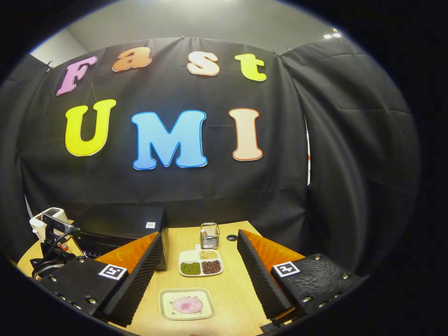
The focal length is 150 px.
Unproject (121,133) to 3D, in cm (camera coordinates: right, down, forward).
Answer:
(-45.4, -18.0, 54.4)

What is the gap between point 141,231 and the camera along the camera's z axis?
0.358 m

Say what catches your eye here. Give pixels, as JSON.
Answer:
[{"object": "plate", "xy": [187, 304]}]

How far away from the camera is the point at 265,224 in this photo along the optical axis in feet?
2.710

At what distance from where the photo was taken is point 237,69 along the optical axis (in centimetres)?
72.2

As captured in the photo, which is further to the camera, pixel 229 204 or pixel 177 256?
pixel 229 204

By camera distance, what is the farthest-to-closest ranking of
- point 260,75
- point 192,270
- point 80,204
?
point 260,75
point 80,204
point 192,270

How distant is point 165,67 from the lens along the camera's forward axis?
0.576 m

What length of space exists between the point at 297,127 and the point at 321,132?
6.39 inches

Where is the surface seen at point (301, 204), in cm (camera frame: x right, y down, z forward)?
(52.0, 25.9, 86.0)

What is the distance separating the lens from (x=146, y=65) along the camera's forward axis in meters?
0.537

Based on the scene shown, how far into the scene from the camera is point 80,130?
17.82 inches

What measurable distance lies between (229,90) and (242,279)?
95.2cm

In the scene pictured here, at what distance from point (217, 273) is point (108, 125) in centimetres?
82.8

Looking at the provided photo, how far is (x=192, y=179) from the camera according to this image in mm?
682

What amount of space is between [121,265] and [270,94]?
0.998 m

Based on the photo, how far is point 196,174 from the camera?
0.685 metres

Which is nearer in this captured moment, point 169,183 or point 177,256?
point 177,256
